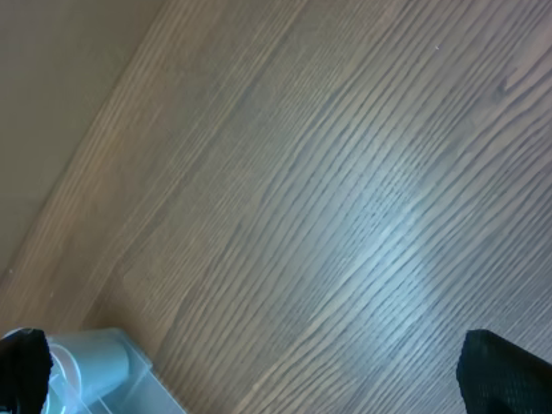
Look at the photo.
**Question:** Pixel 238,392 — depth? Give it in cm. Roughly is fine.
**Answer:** ~45 centimetres

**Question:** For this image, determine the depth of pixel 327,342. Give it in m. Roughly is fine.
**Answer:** ~0.42 metres

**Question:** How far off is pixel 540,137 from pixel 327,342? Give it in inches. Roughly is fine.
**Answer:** ~10 inches

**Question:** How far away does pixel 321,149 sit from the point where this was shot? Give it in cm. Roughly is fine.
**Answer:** ~43 centimetres

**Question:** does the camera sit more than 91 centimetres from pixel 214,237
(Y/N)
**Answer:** N

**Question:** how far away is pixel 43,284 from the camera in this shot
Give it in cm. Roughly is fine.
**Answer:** ~56 centimetres

